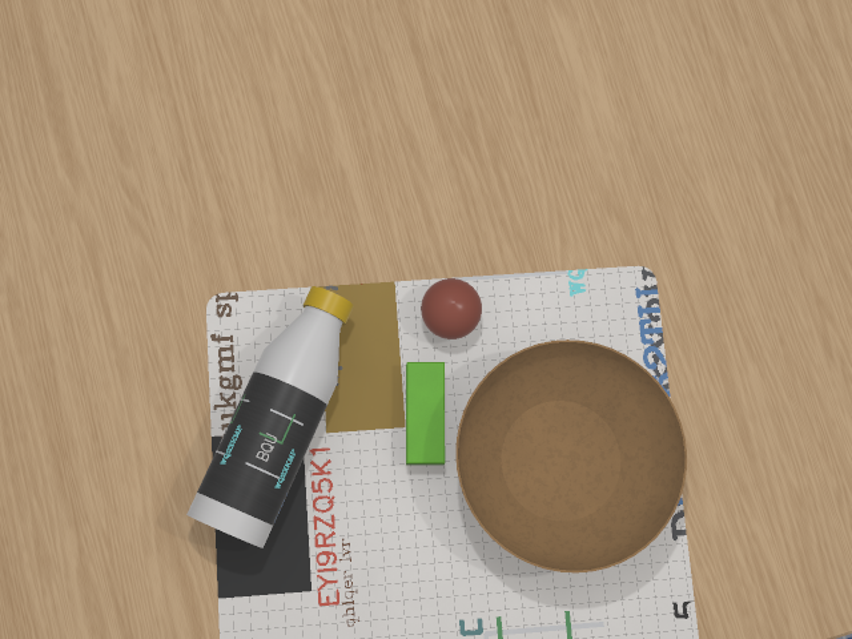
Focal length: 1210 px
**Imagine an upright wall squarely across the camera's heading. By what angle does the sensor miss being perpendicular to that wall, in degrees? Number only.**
12

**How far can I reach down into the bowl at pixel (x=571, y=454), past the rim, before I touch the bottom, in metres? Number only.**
0.043

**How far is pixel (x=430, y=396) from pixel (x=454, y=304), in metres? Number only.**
0.062

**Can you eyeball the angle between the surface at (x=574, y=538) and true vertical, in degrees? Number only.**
49

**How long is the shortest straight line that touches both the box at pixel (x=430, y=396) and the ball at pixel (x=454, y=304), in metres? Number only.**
0.015

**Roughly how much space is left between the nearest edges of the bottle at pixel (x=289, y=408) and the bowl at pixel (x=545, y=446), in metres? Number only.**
0.083

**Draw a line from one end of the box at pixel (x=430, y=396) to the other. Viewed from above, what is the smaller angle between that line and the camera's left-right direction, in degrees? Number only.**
90

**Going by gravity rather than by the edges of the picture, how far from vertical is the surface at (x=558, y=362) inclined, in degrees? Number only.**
37

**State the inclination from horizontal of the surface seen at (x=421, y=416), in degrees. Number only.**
0

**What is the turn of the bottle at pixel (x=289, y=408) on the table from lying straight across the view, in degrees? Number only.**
67

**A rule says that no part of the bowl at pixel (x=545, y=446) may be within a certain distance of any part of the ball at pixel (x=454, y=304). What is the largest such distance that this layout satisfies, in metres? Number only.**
0.034

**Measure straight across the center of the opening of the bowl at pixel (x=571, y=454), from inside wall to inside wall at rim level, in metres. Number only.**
0.140

